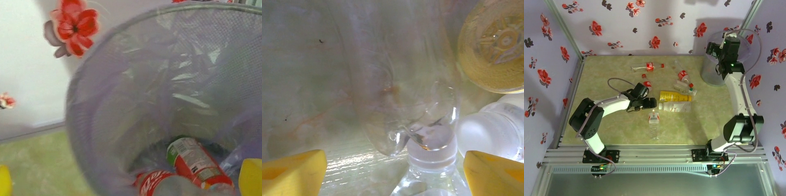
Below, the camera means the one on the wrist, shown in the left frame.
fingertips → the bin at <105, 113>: 187 mm
